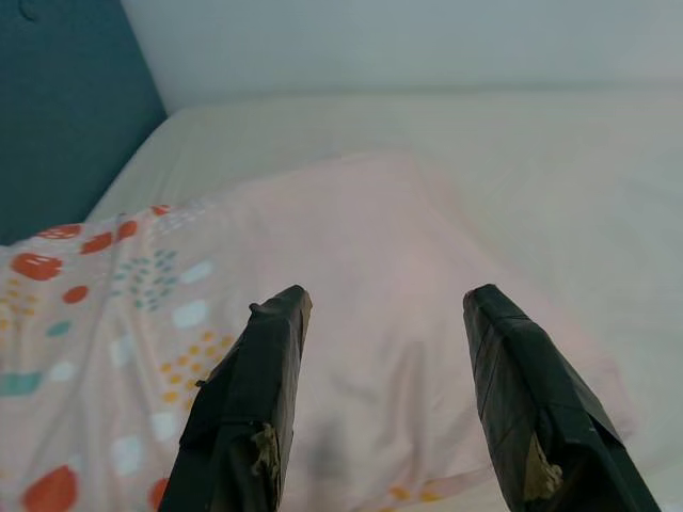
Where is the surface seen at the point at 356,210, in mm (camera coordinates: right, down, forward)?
(12, -32, 355)

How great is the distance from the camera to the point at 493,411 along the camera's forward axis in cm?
8.4

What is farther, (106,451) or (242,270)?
(242,270)

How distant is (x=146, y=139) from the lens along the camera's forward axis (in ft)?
2.757

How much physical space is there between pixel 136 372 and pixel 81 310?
79 mm

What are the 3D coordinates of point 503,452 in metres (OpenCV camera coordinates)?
(0.030, 0.038, 0.079)

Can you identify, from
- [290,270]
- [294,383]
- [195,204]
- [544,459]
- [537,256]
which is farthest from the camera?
[537,256]

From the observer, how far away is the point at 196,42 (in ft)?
2.687

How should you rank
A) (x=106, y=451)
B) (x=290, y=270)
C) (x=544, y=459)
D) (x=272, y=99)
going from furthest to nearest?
(x=272, y=99) > (x=290, y=270) > (x=106, y=451) > (x=544, y=459)

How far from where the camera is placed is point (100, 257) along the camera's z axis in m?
0.350

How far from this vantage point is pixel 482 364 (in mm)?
91

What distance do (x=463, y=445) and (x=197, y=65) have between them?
835mm

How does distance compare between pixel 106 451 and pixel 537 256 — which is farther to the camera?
pixel 537 256

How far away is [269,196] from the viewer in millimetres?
378

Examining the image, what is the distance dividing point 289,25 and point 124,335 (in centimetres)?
69.9

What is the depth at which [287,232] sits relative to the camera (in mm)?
342

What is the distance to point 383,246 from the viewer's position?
12.67 inches

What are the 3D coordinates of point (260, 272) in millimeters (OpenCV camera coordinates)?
(-59, 17, 314)

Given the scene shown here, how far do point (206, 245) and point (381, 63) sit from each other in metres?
0.626

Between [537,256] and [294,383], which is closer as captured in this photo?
[294,383]

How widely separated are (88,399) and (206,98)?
74.3 centimetres

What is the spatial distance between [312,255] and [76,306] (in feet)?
0.579

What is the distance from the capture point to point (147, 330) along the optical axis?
29.1 centimetres
